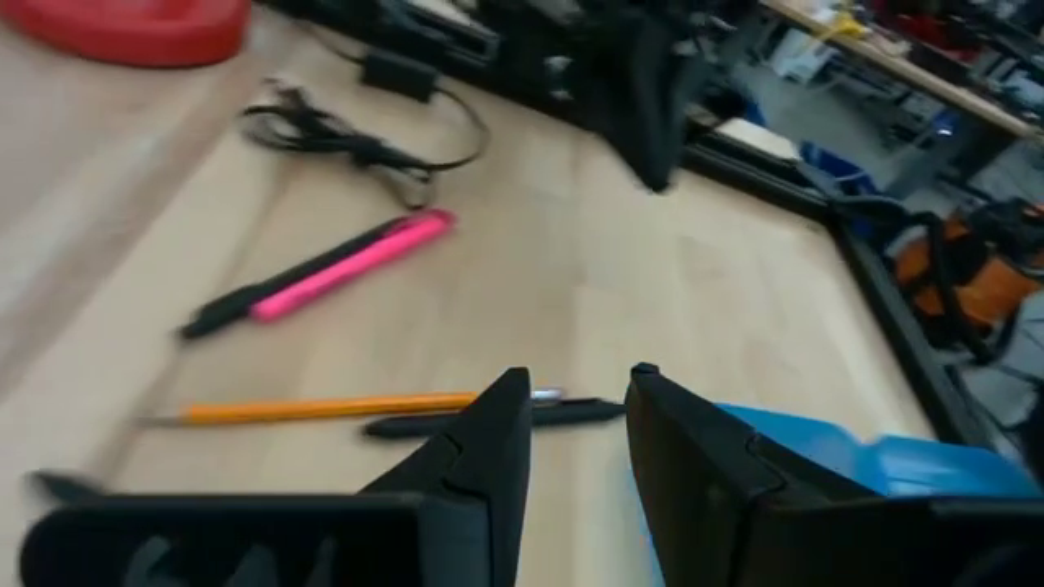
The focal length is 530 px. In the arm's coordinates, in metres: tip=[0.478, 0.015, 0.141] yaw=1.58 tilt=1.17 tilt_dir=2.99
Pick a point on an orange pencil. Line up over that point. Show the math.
Orange pencil: at (204, 414)
Going straight down, the gripper lands: below the image
Offset right in the image: about -0.099 m
Offset up in the image: about 0.052 m
Image right, in the arm's axes = (cos(yaw), sin(yaw)) = (cos(1.58), sin(1.58)) = (-0.009, 1.000)
Image up, in the arm's axes = (-sin(yaw), cos(yaw)) = (-1.000, -0.009)
Move = offset right * image right + offset up * image up = -0.099 * (-0.009, 1.000) + 0.052 * (-1.000, -0.009) = (-0.051, -0.099) m
New position = tip + move = (0.478, 0.015) + (-0.051, -0.099) = (0.427, -0.084) m
Length of the move = sqrt((-0.051)^2 + (-0.099)^2) = 0.111 m
Already lined up (within 0.02 m)? 0.111 >= 0.02, so no
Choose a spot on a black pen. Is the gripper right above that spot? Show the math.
Black pen: at (222, 310)
Going straight down, the gripper lands: below the image
Offset right in the image: about -0.109 m
Offset up in the image: about 0.100 m
Image right, in the arm's axes = (cos(yaw), sin(yaw)) = (cos(1.58), sin(1.58)) = (-0.009, 1.000)
Image up, in the arm's axes = (-sin(yaw), cos(yaw)) = (-1.000, -0.009)
Move = offset right * image right + offset up * image up = -0.109 * (-0.009, 1.000) + 0.100 * (-1.000, -0.009) = (-0.099, -0.110) m
New position = tip + move = (0.478, 0.015) + (-0.099, -0.110) = (0.379, -0.095) m
Length of the move = sqrt((-0.099)^2 + (-0.110)^2) = 0.148 m
Lined up (within 0.02 m)? 0.148 >= 0.02, so no
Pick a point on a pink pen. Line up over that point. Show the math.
Pink pen: at (426, 225)
Going straight down, the gripper lands: below the image
Offset right in the image: about -0.028 m
Offset up in the image: about 0.193 m
Image right, in the arm's axes = (cos(yaw), sin(yaw)) = (cos(1.58), sin(1.58)) = (-0.009, 1.000)
Image up, in the arm's axes = (-sin(yaw), cos(yaw)) = (-1.000, -0.009)
Move = offset right * image right + offset up * image up = -0.028 * (-0.009, 1.000) + 0.193 * (-1.000, -0.009) = (-0.193, -0.030) m
New position = tip + move = (0.478, 0.015) + (-0.193, -0.030) = (0.285, -0.015) m
Length of the move = sqrt((-0.193)^2 + (-0.030)^2) = 0.195 m
Already lined up (within 0.02 m)? 0.195 >= 0.02, so no
